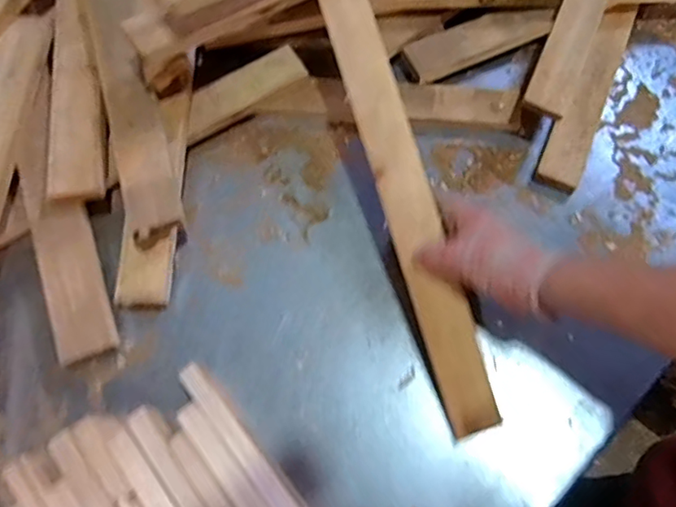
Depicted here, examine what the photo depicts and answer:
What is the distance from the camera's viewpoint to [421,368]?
1.917ft

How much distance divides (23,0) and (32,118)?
141 millimetres

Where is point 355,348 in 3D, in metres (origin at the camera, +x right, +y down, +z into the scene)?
(0.021, 0.098, 0.598)

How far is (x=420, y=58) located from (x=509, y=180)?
0.627 ft

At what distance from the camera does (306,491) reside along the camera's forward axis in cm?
56.2

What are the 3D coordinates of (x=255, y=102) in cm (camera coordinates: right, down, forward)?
(-9.7, -18.5, 67.8)

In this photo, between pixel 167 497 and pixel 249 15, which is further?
pixel 249 15

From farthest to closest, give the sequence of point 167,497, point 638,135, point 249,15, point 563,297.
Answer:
point 638,135, point 249,15, point 167,497, point 563,297

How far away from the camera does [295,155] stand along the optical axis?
2.219 ft

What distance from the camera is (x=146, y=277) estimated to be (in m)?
0.62

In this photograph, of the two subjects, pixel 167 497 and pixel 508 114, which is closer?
pixel 167 497

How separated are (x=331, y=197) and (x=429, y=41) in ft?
0.76

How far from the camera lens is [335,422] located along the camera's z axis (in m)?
0.58

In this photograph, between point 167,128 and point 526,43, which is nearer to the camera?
point 167,128

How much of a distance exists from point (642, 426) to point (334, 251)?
3.269 feet

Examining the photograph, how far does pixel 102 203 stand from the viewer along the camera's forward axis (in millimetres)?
662

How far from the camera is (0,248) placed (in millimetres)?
646

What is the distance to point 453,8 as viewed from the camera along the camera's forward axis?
2.176 ft

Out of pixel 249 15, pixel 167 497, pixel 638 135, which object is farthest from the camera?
pixel 638 135

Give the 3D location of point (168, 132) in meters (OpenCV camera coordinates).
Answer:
(-0.180, -0.133, 0.621)

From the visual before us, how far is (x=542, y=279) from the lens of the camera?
45.7 centimetres

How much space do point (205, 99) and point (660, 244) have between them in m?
0.56

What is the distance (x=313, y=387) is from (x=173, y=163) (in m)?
0.28
